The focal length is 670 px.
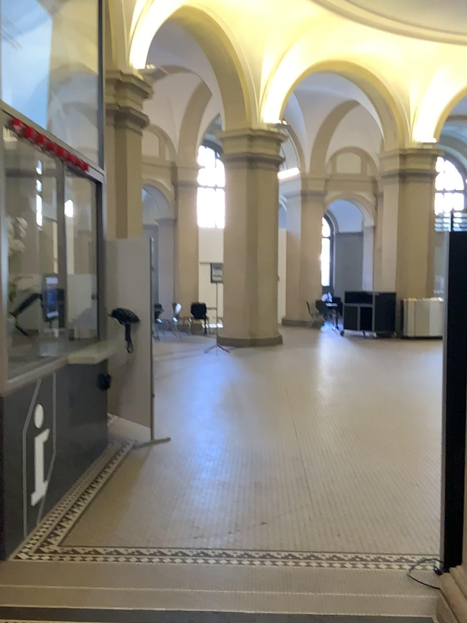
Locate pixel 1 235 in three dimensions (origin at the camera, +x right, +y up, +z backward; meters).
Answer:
(-1.25, 0.41, -3.60)

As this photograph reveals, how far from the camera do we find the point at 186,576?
3.43 meters

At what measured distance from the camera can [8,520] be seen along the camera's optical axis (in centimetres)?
366

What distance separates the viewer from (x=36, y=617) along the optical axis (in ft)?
9.87

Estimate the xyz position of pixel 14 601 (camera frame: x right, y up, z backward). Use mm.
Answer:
(-1038, -1375, -3144)

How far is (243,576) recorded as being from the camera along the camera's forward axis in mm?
3429

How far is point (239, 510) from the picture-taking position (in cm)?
433

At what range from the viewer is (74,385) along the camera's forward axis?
4.86 meters

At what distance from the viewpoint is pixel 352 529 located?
4046 millimetres

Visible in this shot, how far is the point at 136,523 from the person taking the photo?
4.11 metres

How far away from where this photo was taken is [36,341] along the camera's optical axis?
459cm

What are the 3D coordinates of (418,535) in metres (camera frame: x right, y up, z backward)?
(1.10, -1.33, -3.95)

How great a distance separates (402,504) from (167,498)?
5.17 ft
